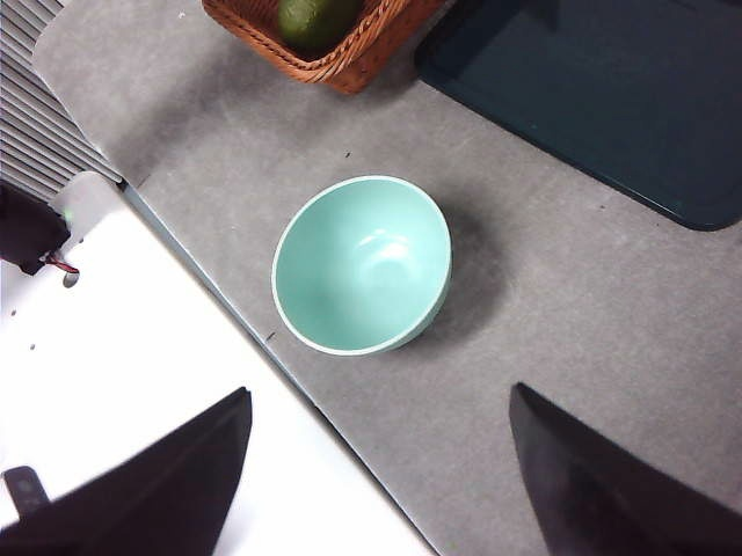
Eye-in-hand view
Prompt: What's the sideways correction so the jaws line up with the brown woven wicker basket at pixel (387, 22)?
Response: 5 millimetres right or so.

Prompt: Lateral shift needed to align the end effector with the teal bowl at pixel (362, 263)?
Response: Just about 14 millimetres left.

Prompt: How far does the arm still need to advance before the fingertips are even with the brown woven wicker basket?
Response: It's 316 millimetres.

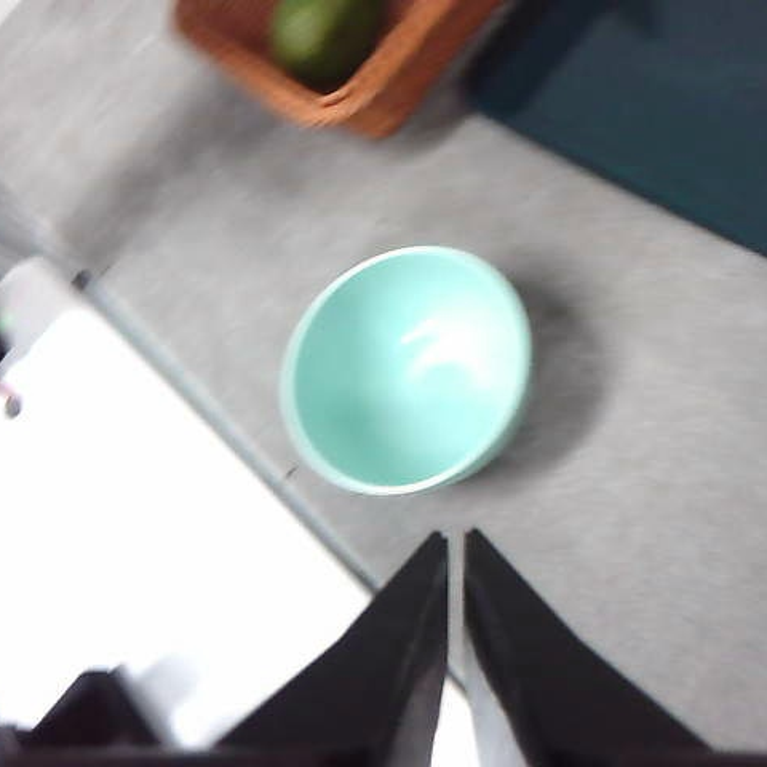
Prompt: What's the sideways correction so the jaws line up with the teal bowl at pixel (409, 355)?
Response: 23 millimetres left or so.

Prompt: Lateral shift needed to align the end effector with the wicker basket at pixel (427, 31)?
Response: Just about 13 millimetres left.

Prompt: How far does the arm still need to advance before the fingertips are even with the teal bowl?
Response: It's 262 millimetres.

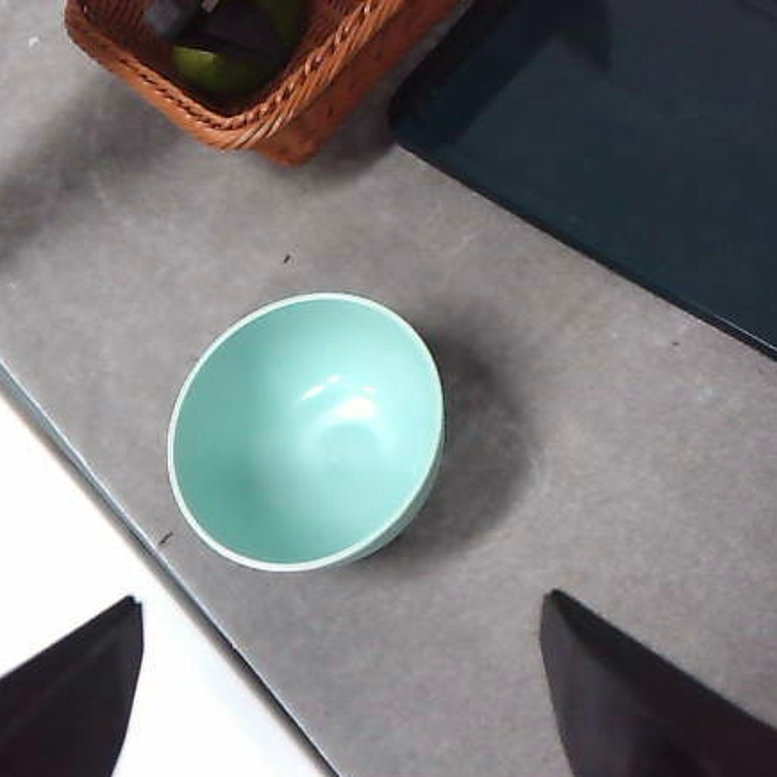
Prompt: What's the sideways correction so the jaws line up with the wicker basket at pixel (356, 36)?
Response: 7 millimetres right or so.

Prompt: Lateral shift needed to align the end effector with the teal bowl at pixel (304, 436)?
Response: Just about 18 millimetres left.

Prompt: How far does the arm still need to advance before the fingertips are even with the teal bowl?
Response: It's 250 millimetres.

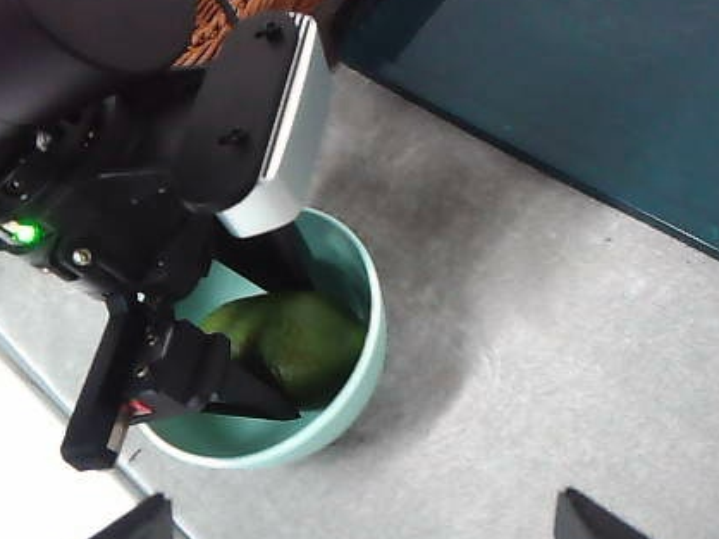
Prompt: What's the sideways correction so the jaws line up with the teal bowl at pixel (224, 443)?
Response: 58 millimetres left or so.

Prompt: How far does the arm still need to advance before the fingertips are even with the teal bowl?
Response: It's 180 millimetres.

